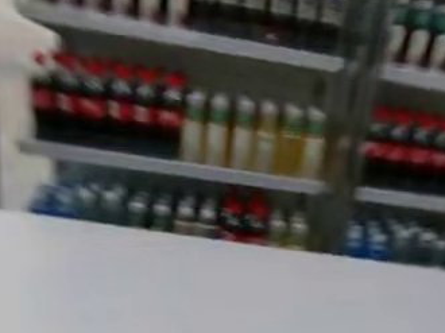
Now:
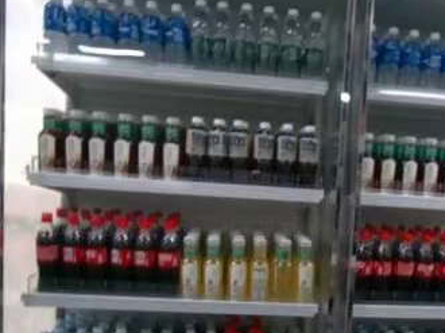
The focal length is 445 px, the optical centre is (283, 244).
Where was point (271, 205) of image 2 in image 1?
[285, 72]
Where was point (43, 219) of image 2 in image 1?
[36, 59]
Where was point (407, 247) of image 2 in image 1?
[424, 133]
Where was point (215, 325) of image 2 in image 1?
[216, 195]
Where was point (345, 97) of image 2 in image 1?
out of view
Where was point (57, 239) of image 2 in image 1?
[51, 84]
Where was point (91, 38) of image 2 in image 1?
out of view
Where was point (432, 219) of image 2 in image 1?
out of view
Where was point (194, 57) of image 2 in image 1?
out of view
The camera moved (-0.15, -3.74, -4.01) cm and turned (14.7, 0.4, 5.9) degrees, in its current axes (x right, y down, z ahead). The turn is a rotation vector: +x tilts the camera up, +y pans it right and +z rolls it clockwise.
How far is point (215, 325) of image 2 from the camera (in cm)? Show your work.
Same point in image 1: (216, 195)
Lens distortion: small
Corrected for the turn = (216, 195) rotated by (-14.7, -0.4, -5.9) degrees = (214, 317)
Disparity in y = 317 - 325 = -8 px, too small to triangulate
Depth by eye: about 154.7 cm
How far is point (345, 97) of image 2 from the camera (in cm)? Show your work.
Same point in image 1: out of view, so can't triangulate
Depth by eye: about 127.0 cm
